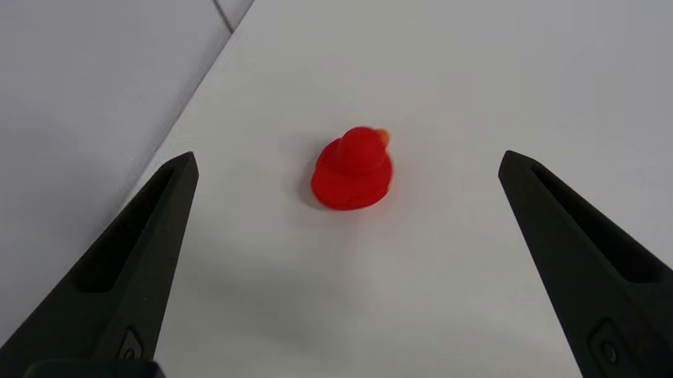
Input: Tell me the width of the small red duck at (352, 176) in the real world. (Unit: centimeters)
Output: 4.4 cm
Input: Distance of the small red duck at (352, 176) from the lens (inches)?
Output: 8.9 in
